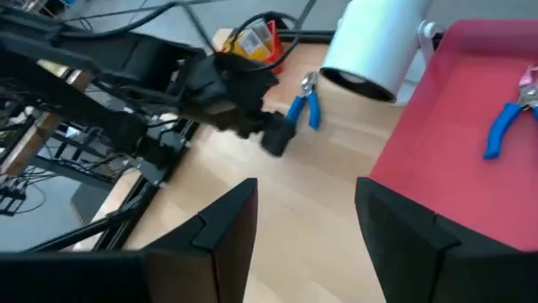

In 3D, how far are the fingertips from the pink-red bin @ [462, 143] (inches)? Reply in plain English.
From the fingertips, the distance to the pink-red bin @ [462, 143] comes to 13.1 inches.

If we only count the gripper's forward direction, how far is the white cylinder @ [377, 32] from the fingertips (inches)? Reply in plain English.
In the gripper's forward direction, the gap from the tips to the white cylinder @ [377, 32] measures 10.0 inches.

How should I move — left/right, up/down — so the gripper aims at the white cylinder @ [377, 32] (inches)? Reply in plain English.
Aligning the claw with the white cylinder @ [377, 32] in the gripper's own frame takes 3.8 inches to the right and 2.2 inches up.

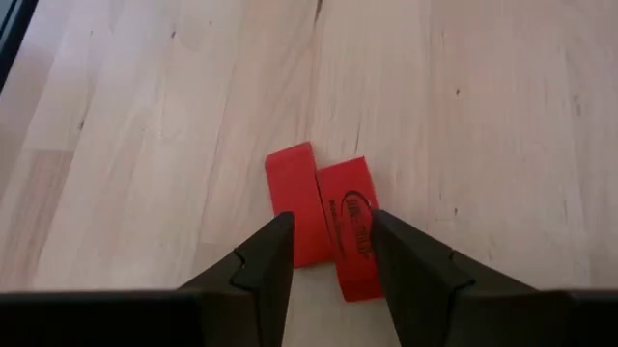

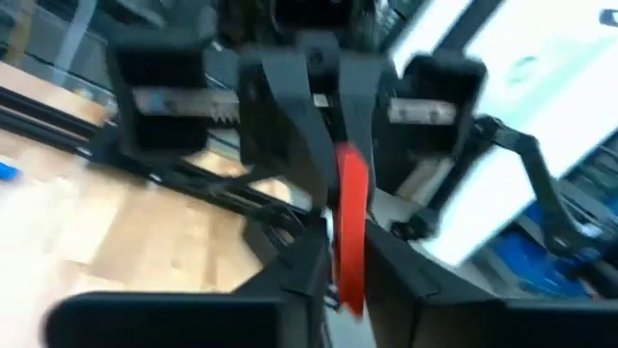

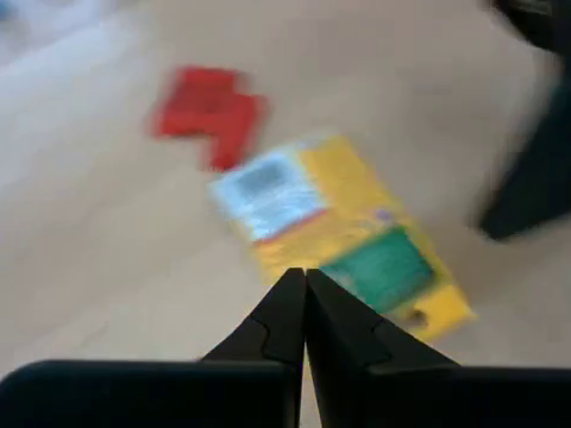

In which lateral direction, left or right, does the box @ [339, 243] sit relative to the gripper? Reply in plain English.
For alignment with the box @ [339, 243], the direction of travel is right.

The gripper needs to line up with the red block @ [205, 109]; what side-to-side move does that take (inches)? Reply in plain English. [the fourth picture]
The arm's lateral step to align the jaws with the red block @ [205, 109] is 1.8 inches to the left.

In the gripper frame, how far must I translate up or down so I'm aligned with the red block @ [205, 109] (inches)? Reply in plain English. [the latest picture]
In the tool frame, the up-or-down offset from the tool line to the red block @ [205, 109] is 1.5 inches up.

